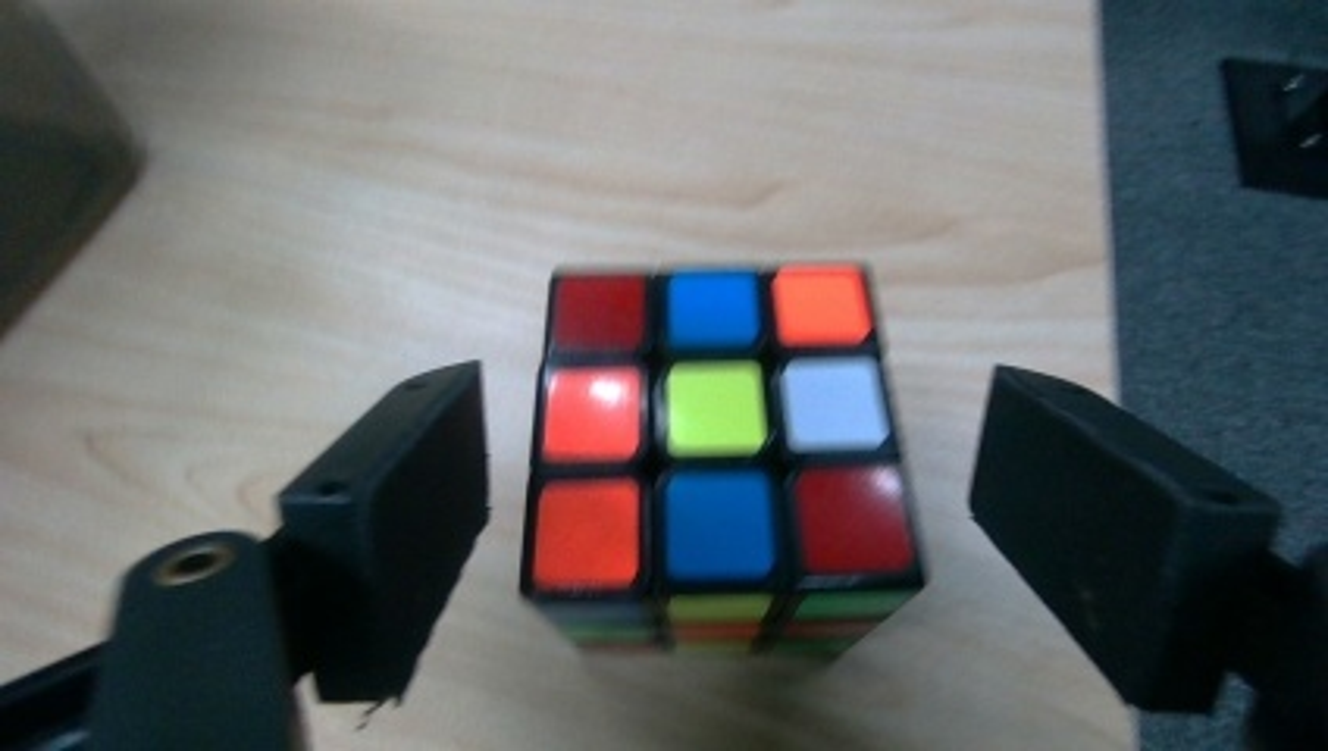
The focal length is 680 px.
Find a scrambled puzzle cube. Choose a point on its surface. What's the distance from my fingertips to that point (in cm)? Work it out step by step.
Where the fingertips would meet: pixel (716, 414), depth ≈ 11.2 cm
Scrambled puzzle cube: pixel (721, 539), depth ≈ 9.5 cm
Forward = object depth − fingertip depth = 9.5 − 11.2 = -1.7 cm
Right of the fingertips ≈ -0.1 cm
Down from the fingertips ≈ 1.7 cm
Distance = √(forward² + right² + down²) = √((-1.7)² + (-0.1)² + 1.7²) = 2.4 cm
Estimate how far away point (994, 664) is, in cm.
13.7
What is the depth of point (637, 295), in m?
0.116
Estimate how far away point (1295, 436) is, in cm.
82.3
